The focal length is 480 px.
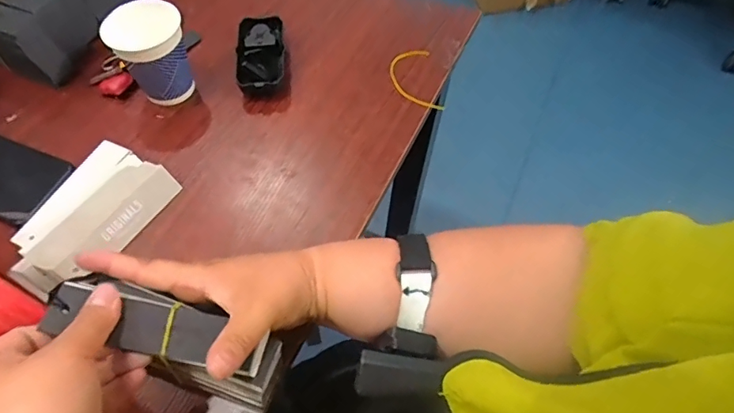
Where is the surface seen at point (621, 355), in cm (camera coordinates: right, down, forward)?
(15.2, 8.9, 28.4)

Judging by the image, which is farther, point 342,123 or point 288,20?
point 288,20

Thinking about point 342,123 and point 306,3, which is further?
point 306,3

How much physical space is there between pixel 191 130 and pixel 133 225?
0.402ft

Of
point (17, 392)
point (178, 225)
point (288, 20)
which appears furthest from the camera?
point (288, 20)

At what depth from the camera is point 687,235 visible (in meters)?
0.31

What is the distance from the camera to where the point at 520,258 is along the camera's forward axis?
0.33 meters

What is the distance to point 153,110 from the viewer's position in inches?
20.62

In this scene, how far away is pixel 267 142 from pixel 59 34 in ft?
0.86

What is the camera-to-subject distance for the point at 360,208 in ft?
1.52

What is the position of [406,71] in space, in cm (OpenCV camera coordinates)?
(4.5, -15.6, 55.0)

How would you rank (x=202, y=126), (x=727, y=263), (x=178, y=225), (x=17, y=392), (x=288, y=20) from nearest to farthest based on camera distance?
(x=17, y=392) < (x=727, y=263) < (x=178, y=225) < (x=202, y=126) < (x=288, y=20)

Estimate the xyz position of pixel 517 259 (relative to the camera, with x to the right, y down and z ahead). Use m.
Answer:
(0.105, 0.037, 0.331)

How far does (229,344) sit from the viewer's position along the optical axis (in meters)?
0.28

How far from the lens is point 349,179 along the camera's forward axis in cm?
47.8

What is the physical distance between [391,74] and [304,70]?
102 mm

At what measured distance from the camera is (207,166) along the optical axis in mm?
481

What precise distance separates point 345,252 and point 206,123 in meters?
0.26

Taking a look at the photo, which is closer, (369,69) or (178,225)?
(178,225)

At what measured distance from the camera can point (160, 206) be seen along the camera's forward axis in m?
0.46

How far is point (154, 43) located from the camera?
461mm

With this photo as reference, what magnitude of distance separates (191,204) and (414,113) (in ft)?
0.82

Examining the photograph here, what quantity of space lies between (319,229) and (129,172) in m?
0.18
